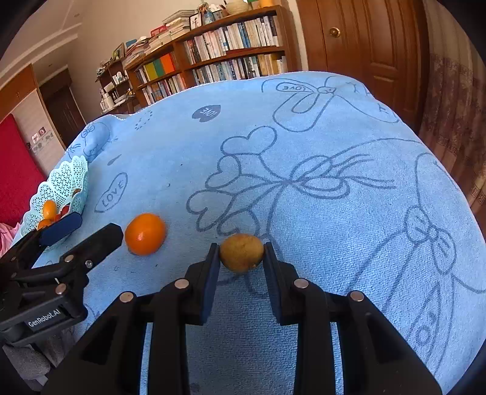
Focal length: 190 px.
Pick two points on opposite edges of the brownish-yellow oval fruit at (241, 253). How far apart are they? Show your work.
Real size ≈ 2.6 cm
Opposite edges: (241, 233), (241, 273)
Apparent size = 273 - 233 = 40 px
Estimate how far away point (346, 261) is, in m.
0.116
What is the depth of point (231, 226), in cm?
16.1
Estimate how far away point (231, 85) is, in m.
0.406
